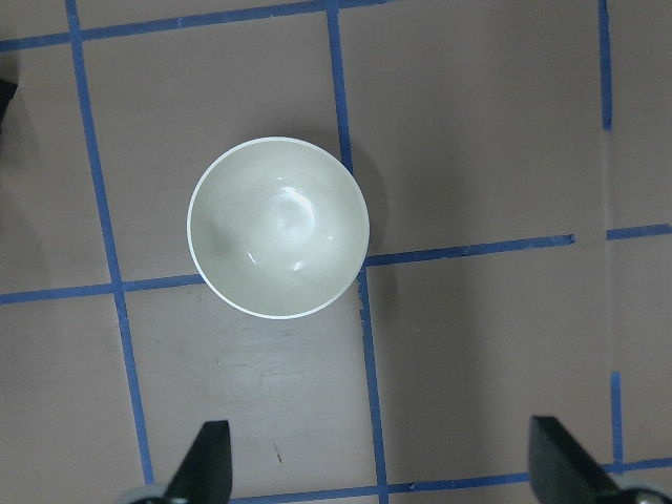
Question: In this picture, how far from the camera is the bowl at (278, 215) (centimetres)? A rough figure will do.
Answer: 47

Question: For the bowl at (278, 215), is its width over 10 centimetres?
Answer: yes

